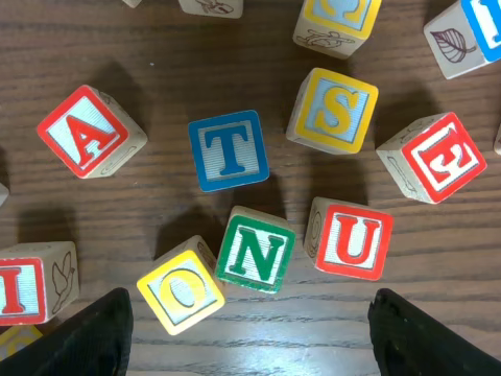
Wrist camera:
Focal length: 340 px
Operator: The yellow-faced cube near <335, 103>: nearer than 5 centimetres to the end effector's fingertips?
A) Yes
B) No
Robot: B
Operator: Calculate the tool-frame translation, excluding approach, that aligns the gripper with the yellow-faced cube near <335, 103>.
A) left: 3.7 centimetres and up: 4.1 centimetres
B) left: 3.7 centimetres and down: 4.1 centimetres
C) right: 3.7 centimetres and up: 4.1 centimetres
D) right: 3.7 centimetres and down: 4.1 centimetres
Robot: C
